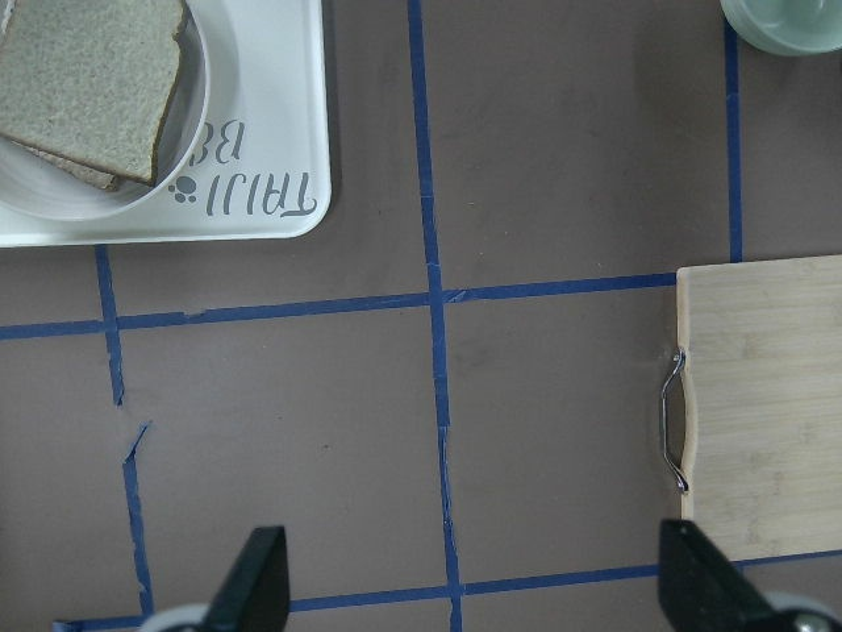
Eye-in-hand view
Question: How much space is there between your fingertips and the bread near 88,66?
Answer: 39.3cm.

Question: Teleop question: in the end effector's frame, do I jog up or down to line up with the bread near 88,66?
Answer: Up.

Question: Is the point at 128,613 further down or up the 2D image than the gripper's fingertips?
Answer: Down.

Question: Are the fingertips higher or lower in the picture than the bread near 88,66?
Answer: Lower.

